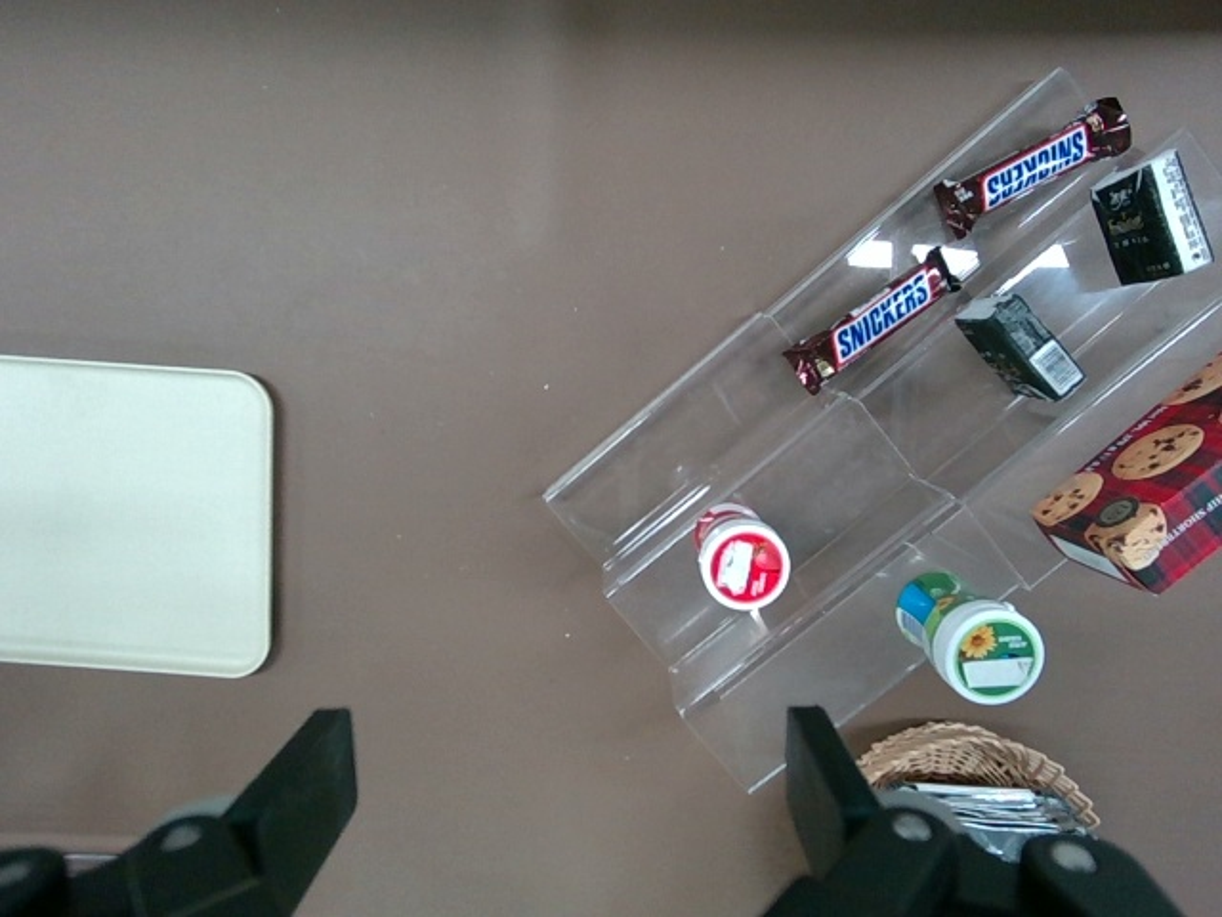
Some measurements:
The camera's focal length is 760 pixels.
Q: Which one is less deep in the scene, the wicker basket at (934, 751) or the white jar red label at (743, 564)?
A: the white jar red label
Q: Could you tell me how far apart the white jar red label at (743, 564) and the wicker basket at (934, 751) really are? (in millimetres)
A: 309 millimetres
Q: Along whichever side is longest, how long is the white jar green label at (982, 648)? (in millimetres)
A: 82 millimetres
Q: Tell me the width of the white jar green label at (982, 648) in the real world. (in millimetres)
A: 45 millimetres
